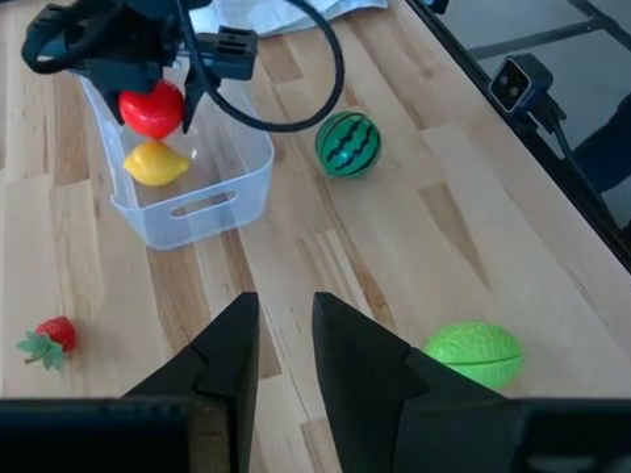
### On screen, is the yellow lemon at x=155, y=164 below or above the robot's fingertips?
Above.

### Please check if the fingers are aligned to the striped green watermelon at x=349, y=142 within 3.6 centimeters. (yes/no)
No.

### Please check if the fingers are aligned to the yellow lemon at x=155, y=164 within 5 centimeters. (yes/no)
No.

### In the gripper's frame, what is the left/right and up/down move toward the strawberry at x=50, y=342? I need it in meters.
0.170 meters left, then 0.132 meters down.

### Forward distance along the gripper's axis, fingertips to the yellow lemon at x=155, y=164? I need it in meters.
0.309 meters.

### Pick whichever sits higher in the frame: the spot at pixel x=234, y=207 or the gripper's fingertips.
The spot at pixel x=234, y=207.

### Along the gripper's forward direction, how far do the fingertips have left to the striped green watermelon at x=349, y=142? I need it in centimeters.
30.6 centimeters.

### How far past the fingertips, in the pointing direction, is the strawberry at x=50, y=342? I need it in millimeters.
187 millimeters.

